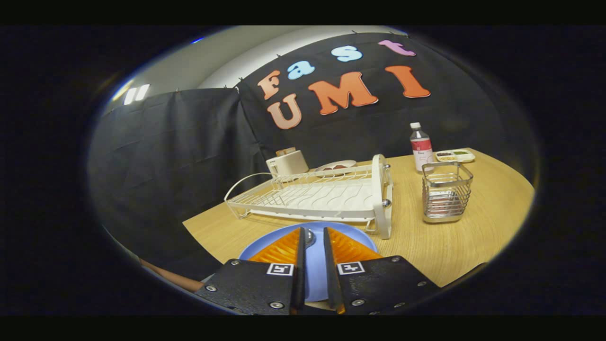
Question: Which has the lower depth value, the spot at pixel <244, 262> or the white toaster @ <287, 163>?
Answer: For the spot at pixel <244, 262> versus the white toaster @ <287, 163>, closer to the camera is the spot at pixel <244, 262>.

Question: Estimate the extra distance from the camera to the spot at pixel <208, 262> compared with the white dish rack @ <326, 194>. I need it in cm.
Answer: Relative to the camera, the spot at pixel <208, 262> is deeper than the white dish rack @ <326, 194> by 36.7 centimetres.

Question: How much farther off is the spot at pixel <217, 177> than the plastic bottle @ <421, 147> (cm)?
Answer: Measured from the camera, the spot at pixel <217, 177> sits behind the plastic bottle @ <421, 147> by 64.2 centimetres.

Question: Along the viewing direction, how far away is the spot at pixel <264, 175> (cm)?
Answer: The spot at pixel <264, 175> lies at roughly 119.4 centimetres from the camera.

Question: Would the spot at pixel <298, 99> be farther from the viewpoint than the spot at pixel <237, 156>? (yes/no)
Answer: no

Question: Distance of the spot at pixel <253, 133> from camera < 220 centimetres? (yes/no)
Answer: yes

